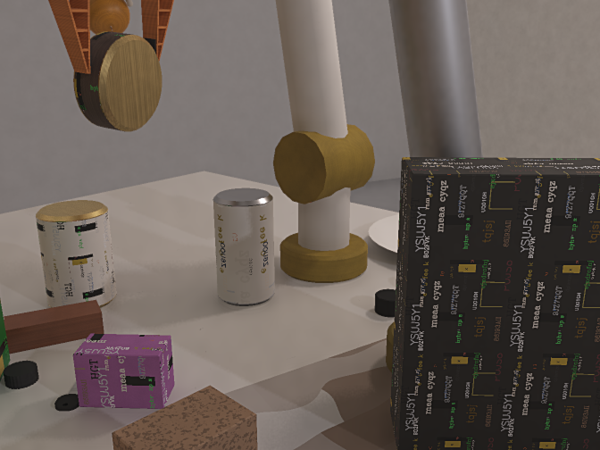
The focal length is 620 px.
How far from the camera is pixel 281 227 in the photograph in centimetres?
97.3

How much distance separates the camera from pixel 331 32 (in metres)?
0.719

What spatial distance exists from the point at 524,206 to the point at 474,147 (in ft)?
0.356

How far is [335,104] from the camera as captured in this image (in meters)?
0.727

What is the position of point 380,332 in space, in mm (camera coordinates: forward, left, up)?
(630, -83, -110)

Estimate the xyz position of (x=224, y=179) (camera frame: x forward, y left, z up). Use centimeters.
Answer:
(129.4, 15.8, 9.6)

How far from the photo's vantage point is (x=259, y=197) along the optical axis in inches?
26.40

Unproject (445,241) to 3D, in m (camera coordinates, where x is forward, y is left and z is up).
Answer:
(0.395, -0.094, -0.011)

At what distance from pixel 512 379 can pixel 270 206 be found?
1.103 ft

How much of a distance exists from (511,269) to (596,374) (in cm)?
10.2

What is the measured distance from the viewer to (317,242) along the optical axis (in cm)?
76.3

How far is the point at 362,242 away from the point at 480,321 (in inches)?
15.26

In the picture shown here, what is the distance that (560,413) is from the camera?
0.430 m

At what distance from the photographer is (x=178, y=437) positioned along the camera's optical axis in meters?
0.352

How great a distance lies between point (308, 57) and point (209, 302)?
11.92 inches

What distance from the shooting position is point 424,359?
0.421 meters

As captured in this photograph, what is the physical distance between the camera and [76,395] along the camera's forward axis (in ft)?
1.703
